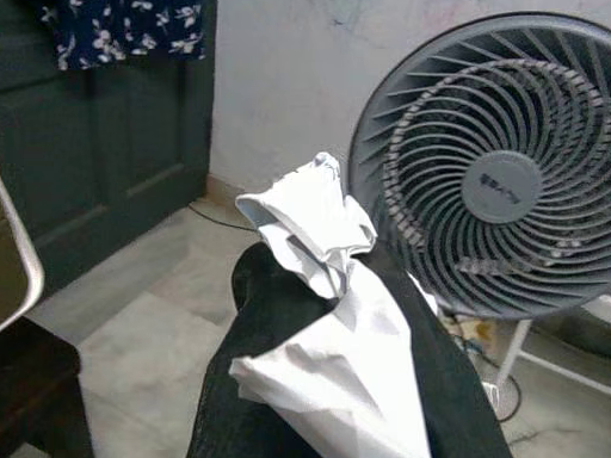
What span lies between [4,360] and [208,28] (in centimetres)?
105.7

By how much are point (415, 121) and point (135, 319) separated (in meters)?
0.88

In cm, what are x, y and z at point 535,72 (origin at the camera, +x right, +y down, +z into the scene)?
(17.5, -12.0, 38.2)

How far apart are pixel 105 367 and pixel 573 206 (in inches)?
35.39

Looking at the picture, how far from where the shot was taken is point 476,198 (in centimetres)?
41.1

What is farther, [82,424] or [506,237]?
[82,424]

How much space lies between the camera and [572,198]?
1.310ft

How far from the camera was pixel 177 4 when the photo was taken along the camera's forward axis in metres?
1.05

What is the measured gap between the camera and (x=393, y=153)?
0.43 m

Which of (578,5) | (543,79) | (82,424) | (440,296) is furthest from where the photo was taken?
(578,5)

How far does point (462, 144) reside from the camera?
1.348ft

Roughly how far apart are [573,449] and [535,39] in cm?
91.2

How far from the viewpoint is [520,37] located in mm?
373

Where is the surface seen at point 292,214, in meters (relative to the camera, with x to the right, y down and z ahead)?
(-0.002, -0.002, 0.073)

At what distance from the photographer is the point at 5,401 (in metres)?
0.44

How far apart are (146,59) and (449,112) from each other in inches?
37.01

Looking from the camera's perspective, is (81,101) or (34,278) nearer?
(34,278)

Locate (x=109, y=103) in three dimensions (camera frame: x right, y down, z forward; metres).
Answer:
(-0.441, -0.282, 1.075)

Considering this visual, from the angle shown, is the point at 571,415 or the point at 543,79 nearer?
the point at 543,79

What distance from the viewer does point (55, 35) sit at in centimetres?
86.7

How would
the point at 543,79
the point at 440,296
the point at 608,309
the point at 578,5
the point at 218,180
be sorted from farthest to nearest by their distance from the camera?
the point at 218,180
the point at 578,5
the point at 608,309
the point at 440,296
the point at 543,79

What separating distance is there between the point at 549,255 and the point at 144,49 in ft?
3.13

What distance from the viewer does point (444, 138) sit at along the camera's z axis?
16.24 inches
